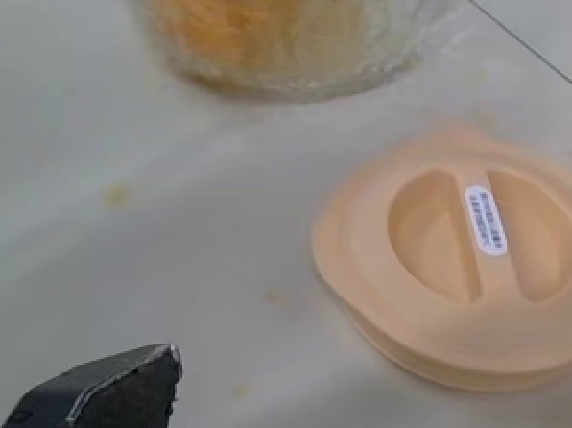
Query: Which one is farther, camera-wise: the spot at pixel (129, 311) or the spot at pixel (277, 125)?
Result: spot at pixel (277, 125)
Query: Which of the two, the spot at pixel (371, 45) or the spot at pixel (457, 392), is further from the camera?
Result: spot at pixel (371, 45)
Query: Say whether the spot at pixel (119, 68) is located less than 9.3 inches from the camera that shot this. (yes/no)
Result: no
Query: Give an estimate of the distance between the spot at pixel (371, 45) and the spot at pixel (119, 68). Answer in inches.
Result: 5.1
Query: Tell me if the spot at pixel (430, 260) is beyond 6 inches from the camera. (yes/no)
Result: yes
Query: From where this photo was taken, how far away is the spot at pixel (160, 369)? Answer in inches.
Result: 3.7
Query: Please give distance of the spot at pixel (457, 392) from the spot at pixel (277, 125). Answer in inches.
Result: 6.6
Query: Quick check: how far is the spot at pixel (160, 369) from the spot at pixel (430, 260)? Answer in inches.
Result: 9.0
